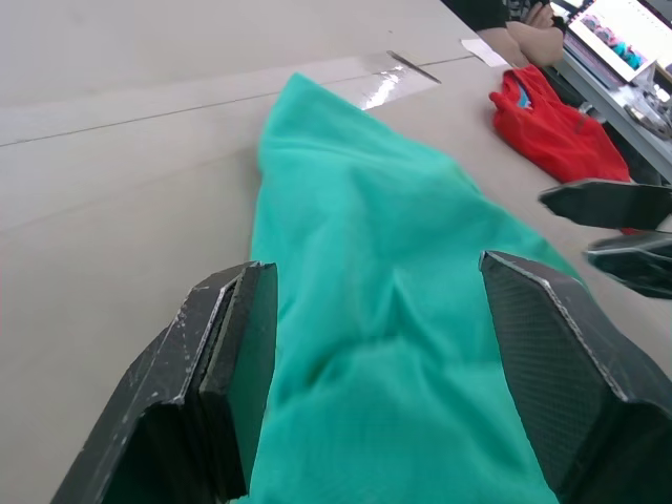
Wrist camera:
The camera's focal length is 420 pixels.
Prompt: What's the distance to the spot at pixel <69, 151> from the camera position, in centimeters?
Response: 17.9 centimeters from the camera.

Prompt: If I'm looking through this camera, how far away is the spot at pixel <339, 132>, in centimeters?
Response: That's 22.5 centimeters.

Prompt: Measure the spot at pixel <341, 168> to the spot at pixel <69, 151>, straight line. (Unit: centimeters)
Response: Just about 12.0 centimeters.

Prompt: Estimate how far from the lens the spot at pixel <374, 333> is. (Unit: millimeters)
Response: Looks like 169 millimeters.

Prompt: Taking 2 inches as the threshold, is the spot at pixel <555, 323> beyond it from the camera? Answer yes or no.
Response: Yes

